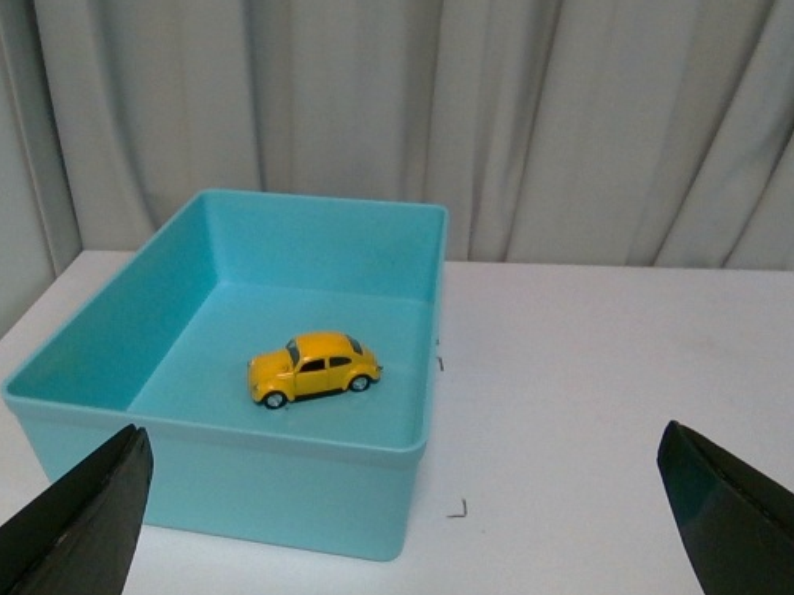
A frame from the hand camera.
Figure out whether the yellow toy car at pixel [324, 360] lies left or right of the hand. Reply in plain English.

Left!

how far do I still have to push forward to be even with the yellow toy car at pixel [324, 360]
Roughly is fine. Reply in plain English.

It's 31cm.

